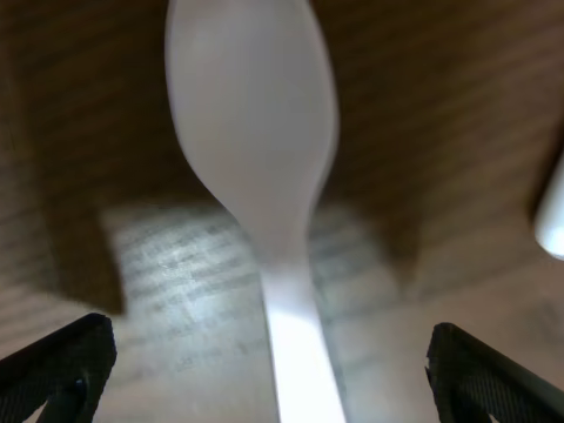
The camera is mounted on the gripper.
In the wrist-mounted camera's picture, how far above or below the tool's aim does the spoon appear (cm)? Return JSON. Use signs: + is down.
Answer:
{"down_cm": -6}
